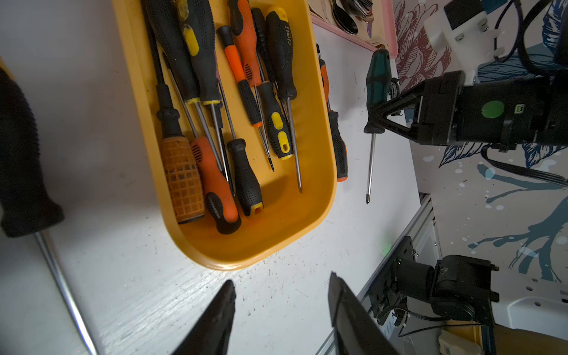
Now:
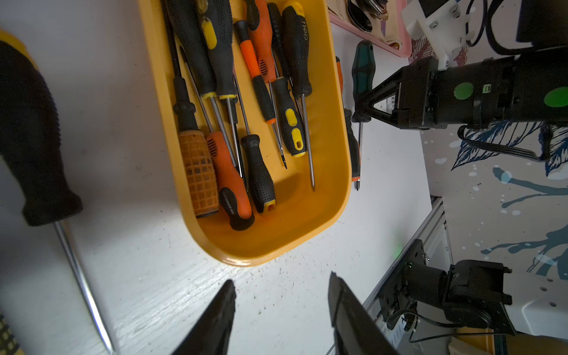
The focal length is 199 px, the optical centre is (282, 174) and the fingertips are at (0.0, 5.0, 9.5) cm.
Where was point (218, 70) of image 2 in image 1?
[201, 76]
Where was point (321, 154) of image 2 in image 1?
[307, 156]
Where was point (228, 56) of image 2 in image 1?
[211, 63]
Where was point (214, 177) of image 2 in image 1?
[199, 182]
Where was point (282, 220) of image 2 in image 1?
[270, 223]
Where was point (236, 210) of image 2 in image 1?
[222, 214]
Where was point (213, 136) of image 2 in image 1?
[198, 141]
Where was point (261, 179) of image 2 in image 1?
[248, 183]
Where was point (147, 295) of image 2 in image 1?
[133, 302]
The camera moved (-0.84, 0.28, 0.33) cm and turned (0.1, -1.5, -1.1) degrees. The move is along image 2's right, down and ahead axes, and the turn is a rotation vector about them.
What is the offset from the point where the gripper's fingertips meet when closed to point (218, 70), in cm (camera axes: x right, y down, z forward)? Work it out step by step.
Match in image 1: (201, 76)
Lens distortion: small
With the camera's turn undone = (201, 76) rotated by (-0.1, 1.5, 1.1) degrees = (209, 76)
Parallax in x = 209 - 218 = -9 px, too small to triangulate
Estimated depth ~ 16.0 cm
Right of the camera ~ -5.2 cm
Down from the camera ~ -7.8 cm
From the fingertips = (right, down, depth) - fingertips = (-5.2, -7.8, 16.0) - (0.0, 5.0, 9.5) = (-5.2, -12.8, 6.5) cm
Between the fingers? no
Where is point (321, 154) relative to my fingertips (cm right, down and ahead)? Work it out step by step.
Match in image 1: (307, 156)
Lens distortion: small
With the camera's turn undone = (307, 156) rotated by (-0.1, 1.5, 1.1) degrees = (313, 157)
Parallax in x = 313 - 321 = -8 px, too small to triangulate
Estimated depth ~ 21.5 cm
Right of the camera ~ 4.1 cm
Down from the camera ~ -2.0 cm
From the fingertips = (right, down, depth) - fingertips = (4.1, -2.0, 21.5) - (0.0, 5.0, 9.5) = (4.1, -7.0, 12.0) cm
Between the fingers? no
